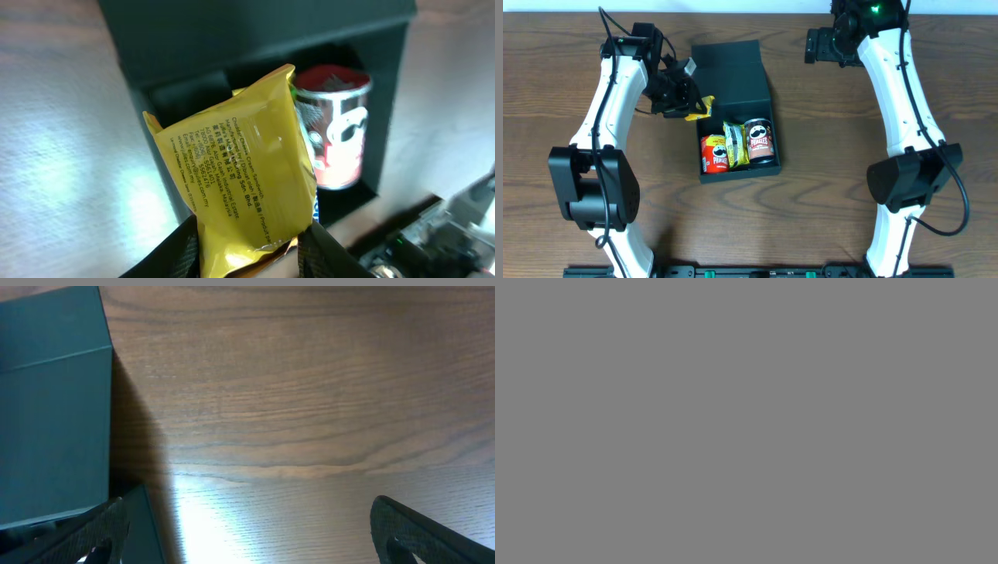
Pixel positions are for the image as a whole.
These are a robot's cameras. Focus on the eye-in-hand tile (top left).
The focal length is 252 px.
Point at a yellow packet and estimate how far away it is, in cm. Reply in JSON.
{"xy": [243, 174], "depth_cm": 8.2}
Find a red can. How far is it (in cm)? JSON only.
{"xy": [333, 127], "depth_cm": 21.9}
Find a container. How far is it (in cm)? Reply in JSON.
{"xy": [255, 35], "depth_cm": 13.5}
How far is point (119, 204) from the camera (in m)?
0.212
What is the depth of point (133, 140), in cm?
19.6
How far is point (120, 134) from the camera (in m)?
0.190
